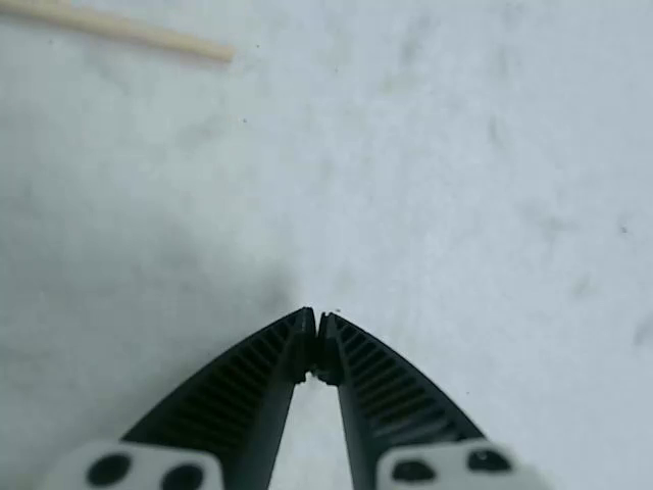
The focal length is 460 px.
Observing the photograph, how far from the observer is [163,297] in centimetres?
13.2

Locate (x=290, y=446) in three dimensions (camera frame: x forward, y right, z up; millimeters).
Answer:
(141, -9, -64)

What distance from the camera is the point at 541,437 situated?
0.170 metres

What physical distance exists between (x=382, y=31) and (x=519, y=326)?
0.114 m

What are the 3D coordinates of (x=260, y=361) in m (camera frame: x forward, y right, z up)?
(0.104, -0.014, -0.028)

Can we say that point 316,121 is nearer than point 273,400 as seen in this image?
No

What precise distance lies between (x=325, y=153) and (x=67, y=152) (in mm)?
73

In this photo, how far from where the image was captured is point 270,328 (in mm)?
115

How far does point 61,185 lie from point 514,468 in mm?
123

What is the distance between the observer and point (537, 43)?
176 millimetres

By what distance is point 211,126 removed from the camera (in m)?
0.137

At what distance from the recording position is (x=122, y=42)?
13.1 cm

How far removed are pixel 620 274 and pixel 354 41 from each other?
137 millimetres

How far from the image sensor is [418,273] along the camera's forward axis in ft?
0.511

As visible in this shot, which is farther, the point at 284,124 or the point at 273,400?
the point at 284,124

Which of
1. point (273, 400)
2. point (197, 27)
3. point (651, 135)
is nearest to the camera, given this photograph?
point (273, 400)

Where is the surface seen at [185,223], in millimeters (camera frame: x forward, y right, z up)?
(134, -39, 4)

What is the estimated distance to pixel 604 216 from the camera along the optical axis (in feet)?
0.597

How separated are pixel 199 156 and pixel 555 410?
15.5 centimetres

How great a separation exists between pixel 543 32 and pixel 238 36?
4.59 inches

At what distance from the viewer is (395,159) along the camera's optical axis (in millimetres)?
155

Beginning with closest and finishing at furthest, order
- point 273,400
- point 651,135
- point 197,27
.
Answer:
point 273,400
point 197,27
point 651,135
